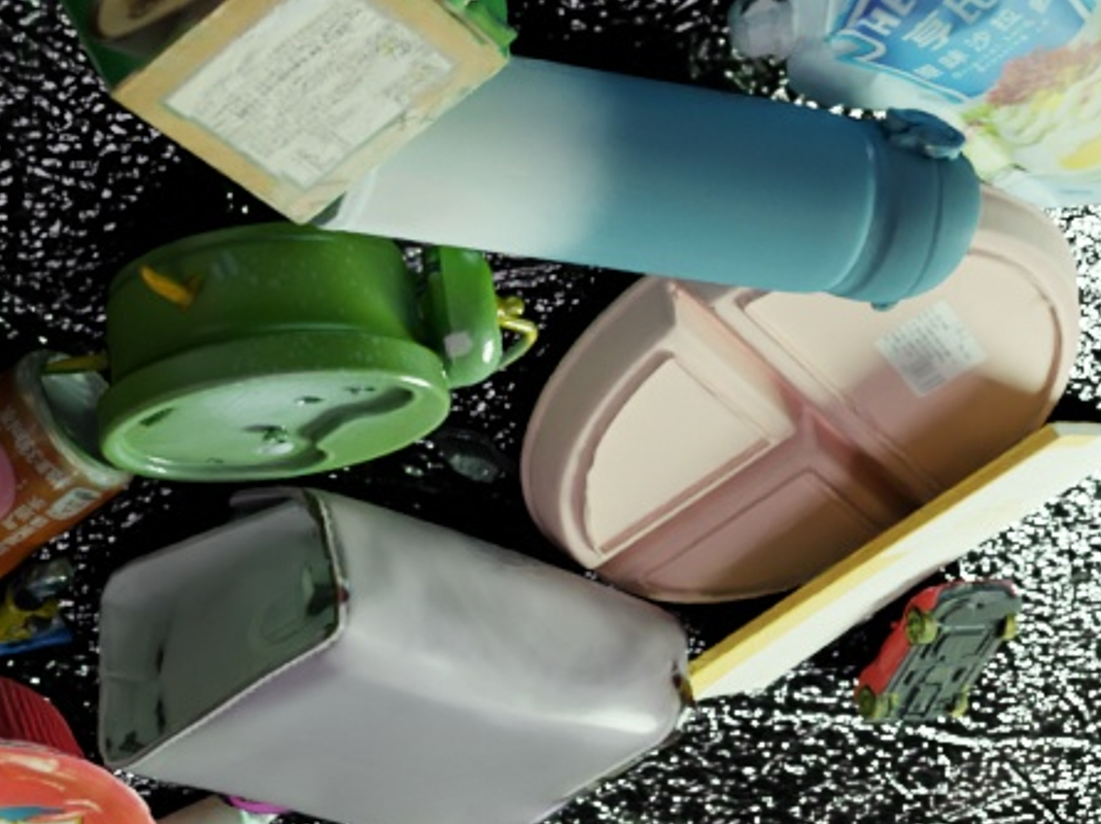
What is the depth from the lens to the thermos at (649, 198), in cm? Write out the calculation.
Edge pixels: (408, 143), (979, 223)
Real size across the line of sight ≈ 18.6 cm
Size in pixels = √((979 − 408)² + (223 − 143)²) = 577 px
Focal length ≈ 2270 px
Depth = focal length × real size / size in pixels = 2270 × 18.6 / 577 = 73.2 cm
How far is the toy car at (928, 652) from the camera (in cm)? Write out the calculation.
Edge pixels: (986, 580), (889, 723)
Real size across the line of sight ≈ 7.8 cm
Size in pixels = √((986 − 889)² + (723 − 580)²) = 173 px
Depth = focal length × real size / size in pixels = 2270 × 7.8 / 173 = 102.3 cm
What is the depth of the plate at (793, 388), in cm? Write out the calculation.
Edge pixels: (518, 469), (1081, 329)
Real size across the line of sight ≈ 22.4 cm
Size in pixels = √((1081 − 518)² + (469 − 329)²) = 580 px
Depth = focal length × real size / size in pixels = 2270 × 22.4 / 580 = 87.7 cm
